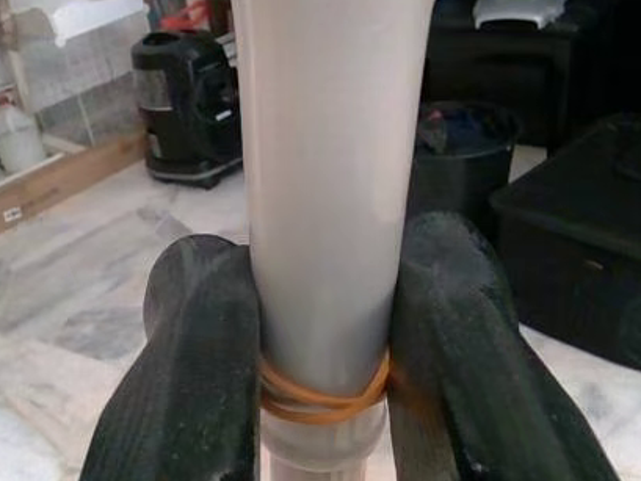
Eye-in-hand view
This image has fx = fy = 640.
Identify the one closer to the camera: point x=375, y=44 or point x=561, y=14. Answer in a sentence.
Point x=375, y=44 is closer to the camera.
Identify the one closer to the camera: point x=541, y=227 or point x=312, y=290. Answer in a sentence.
Point x=312, y=290 is closer to the camera.
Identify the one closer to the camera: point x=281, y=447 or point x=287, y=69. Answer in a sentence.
Point x=287, y=69 is closer to the camera.
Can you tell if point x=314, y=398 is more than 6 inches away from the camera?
Nope.
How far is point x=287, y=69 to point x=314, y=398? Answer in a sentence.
The distance is about 1.8 inches.
